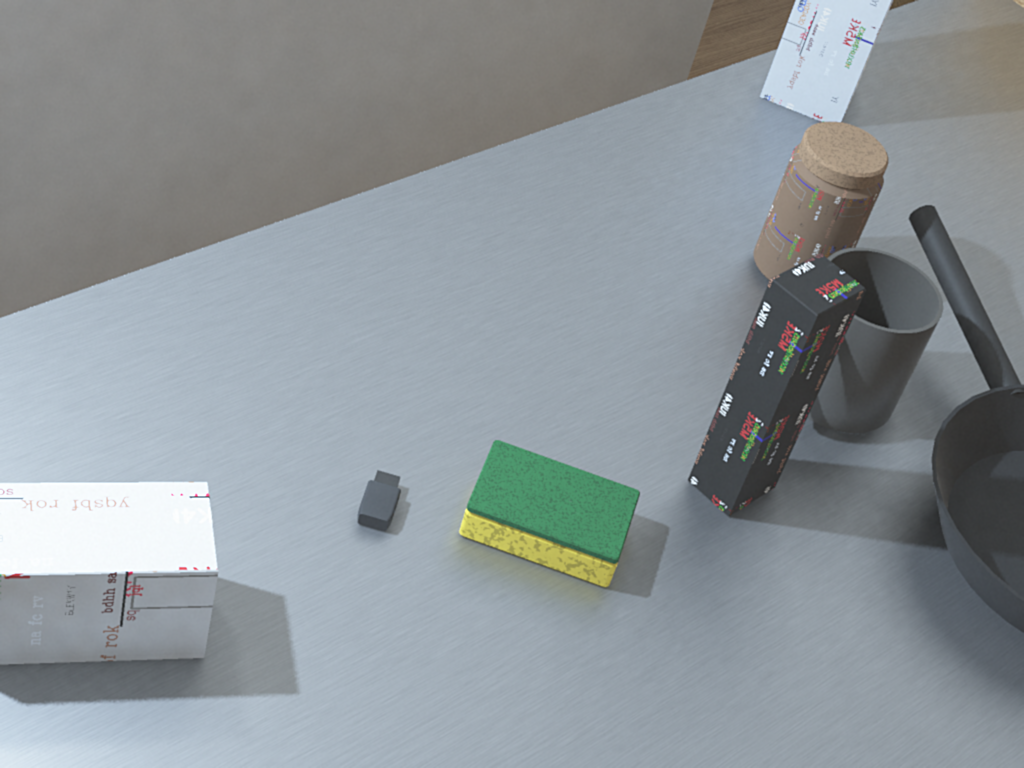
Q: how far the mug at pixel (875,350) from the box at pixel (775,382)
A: 14cm
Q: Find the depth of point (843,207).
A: 135cm
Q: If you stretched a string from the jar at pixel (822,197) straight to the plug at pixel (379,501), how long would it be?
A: 42cm
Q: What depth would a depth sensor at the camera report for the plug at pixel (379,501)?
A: 116cm
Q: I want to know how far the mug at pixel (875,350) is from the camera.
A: 126cm
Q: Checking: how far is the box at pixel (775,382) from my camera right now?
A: 115cm
